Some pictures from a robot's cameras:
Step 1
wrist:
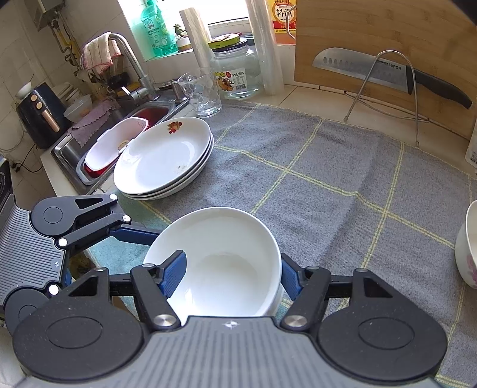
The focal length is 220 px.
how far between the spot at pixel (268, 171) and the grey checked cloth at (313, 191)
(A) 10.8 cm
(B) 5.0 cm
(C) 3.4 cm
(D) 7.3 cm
D
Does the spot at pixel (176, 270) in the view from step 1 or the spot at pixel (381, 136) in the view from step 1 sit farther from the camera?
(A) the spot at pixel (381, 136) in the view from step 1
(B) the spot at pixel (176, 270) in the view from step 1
A
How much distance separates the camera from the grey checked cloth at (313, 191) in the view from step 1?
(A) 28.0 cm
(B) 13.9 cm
A
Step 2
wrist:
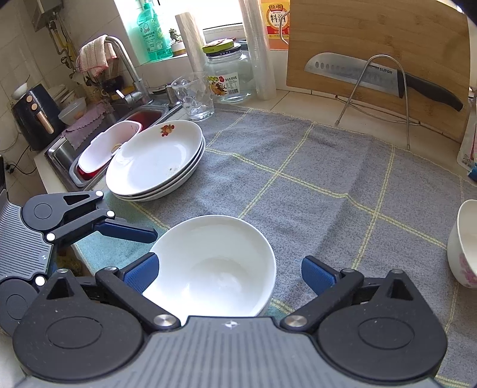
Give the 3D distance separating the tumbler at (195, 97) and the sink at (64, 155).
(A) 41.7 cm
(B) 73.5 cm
B
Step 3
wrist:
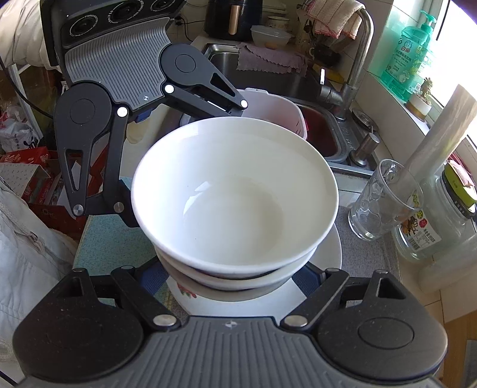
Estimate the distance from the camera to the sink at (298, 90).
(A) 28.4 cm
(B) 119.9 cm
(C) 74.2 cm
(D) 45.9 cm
C
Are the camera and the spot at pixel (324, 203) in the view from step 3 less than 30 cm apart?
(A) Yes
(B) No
A
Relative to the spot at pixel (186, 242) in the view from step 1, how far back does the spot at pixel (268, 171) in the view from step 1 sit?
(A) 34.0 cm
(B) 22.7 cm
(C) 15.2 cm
C
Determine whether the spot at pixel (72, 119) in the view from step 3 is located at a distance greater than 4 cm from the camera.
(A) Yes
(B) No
A
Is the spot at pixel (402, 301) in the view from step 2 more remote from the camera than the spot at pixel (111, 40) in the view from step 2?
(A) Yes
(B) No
B
